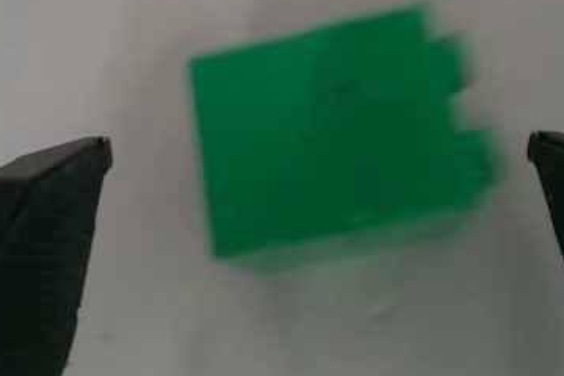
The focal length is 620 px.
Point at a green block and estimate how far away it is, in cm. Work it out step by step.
Location: (336, 127)
Edge pixels: (203, 174), (454, 114)
Size in pixels = sqrt((454 - 203)^2 + (174 - 114)^2) = 258 px
Real size ≈ 3.9 cm
Depth = focal length * real size / size in pixels = 620 * 3.9 / 258 = 9.4 cm
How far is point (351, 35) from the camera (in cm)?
9.9
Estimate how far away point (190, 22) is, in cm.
13.4
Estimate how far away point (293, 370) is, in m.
0.109
